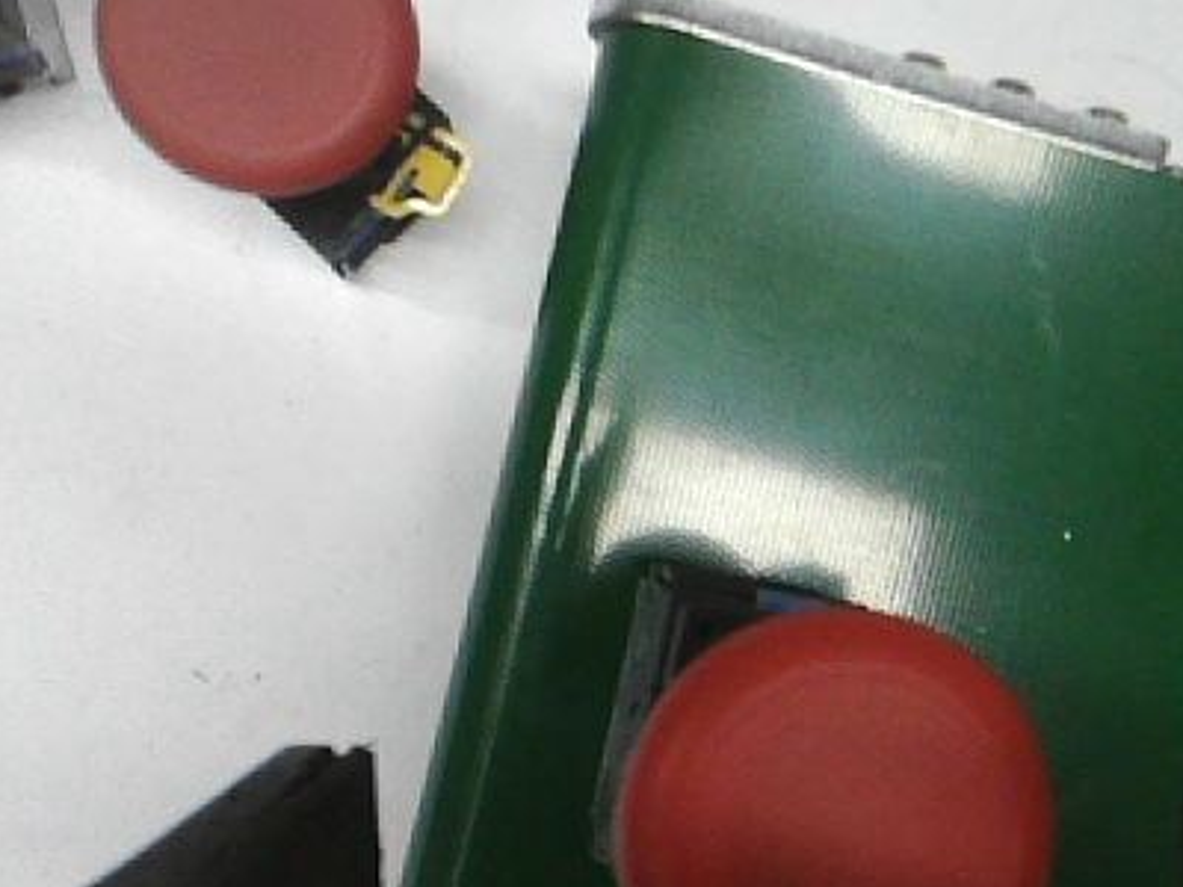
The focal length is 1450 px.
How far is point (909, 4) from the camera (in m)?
0.270
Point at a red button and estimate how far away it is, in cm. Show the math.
Pixel: (835, 823)
Endpoints: (616, 835), (1051, 835)
Apparent size = 1051 - 616 = 435 px
Real size ~ 3.8 cm
Depth = focal length * real size / apparent size = 1450 * 3.8 / 435 = 12.7 cm
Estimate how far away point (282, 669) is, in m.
0.255
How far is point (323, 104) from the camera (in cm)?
18.2
